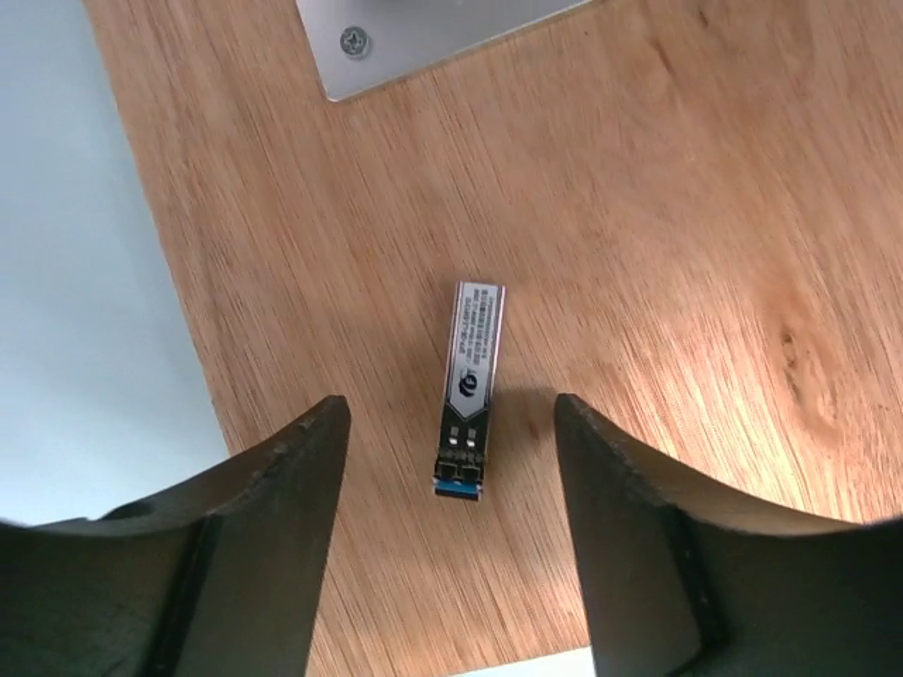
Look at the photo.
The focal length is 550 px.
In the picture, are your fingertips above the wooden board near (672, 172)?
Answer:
No.
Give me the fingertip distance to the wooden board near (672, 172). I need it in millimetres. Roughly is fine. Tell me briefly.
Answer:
Around 86 mm, I'd say.
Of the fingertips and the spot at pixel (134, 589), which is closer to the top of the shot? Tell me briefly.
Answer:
The fingertips are nearer the top of the shot than the spot at pixel (134, 589).
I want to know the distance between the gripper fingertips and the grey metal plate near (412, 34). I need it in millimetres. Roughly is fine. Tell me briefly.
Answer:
Around 101 mm to the grey metal plate near (412, 34).
